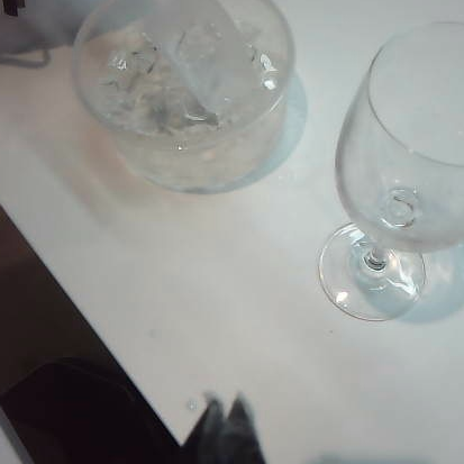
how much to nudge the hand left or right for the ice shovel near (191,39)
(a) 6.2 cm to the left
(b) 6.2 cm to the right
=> a
